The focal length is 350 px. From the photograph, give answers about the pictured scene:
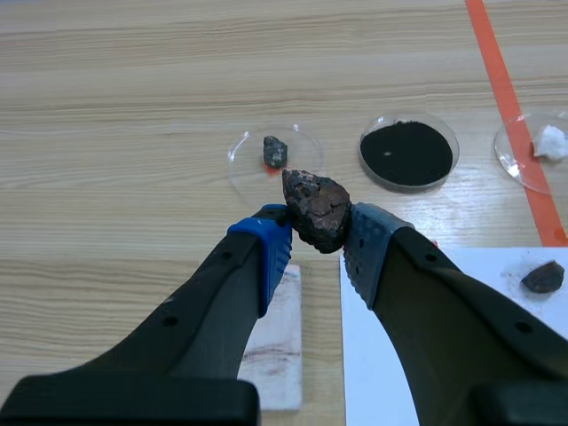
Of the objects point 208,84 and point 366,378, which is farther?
point 208,84

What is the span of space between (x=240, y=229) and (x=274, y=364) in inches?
6.30

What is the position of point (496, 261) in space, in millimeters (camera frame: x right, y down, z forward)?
(166, 33, 274)

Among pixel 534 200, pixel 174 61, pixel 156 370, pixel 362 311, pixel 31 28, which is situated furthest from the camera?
pixel 31 28

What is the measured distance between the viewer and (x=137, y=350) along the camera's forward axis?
0.228ft

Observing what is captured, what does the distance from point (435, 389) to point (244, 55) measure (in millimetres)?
406

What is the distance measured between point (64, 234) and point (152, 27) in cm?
29.5

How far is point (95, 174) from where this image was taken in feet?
1.144

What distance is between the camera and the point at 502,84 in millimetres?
355

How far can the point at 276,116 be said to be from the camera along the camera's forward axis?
0.361 m

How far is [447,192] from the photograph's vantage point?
0.306m

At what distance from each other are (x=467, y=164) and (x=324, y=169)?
130 millimetres

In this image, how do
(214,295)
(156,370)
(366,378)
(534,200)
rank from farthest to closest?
(534,200), (366,378), (214,295), (156,370)

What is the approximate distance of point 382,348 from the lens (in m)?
0.252

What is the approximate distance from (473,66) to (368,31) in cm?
12.5

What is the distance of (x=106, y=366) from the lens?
0.216ft

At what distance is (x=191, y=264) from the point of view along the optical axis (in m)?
0.295

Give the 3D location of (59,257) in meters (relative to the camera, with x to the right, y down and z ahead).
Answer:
(-0.204, 0.034, 0.309)

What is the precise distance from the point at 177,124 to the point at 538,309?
36.4 centimetres

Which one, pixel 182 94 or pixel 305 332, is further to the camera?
pixel 182 94

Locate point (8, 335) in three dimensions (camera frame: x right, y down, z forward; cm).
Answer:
(-22.7, 9.5, 28.1)

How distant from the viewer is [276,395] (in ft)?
0.773

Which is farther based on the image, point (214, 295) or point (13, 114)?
point (13, 114)
